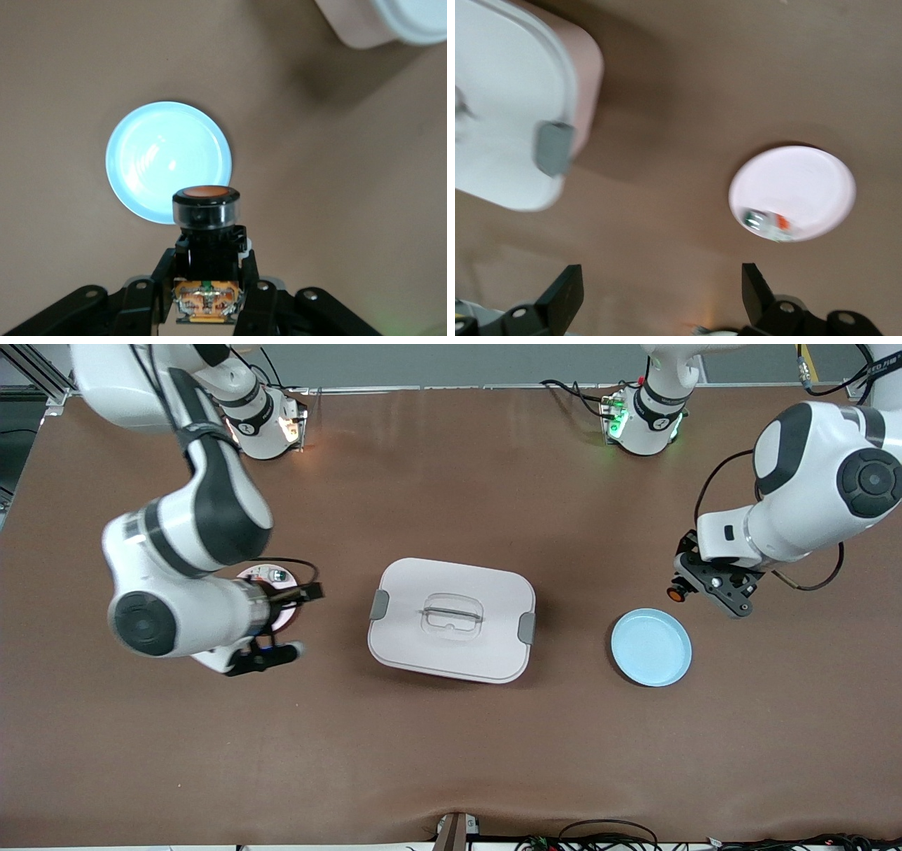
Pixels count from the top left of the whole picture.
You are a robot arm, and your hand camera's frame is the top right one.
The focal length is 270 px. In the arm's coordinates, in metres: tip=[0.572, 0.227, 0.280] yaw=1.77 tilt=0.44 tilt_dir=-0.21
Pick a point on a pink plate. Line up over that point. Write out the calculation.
Pink plate: at (793, 192)
Going straight down, the gripper lands at: (704, 116)
Offset right in the image ≈ 0.152 m
Offset up in the image ≈ -0.122 m
Image right, in the arm's axes = (cos(yaw), sin(yaw)) = (cos(1.77), sin(1.77)) = (-0.198, 0.980)
Image up, in the arm's axes = (-sin(yaw), cos(yaw)) = (-0.980, -0.198)
Move = offset right * image right + offset up * image up = 0.152 * (-0.198, 0.980) + (-0.122) * (-0.980, -0.198) = (0.089, 0.173) m
Goal = tip + move = (0.572, 0.227) + (0.089, 0.173) = (0.661, 0.400) m
Length of the move = sqrt(0.089^2 + 0.173^2) = 0.195 m
Lined up before the move (within 0.02 m)? 0.195 >= 0.02, so no
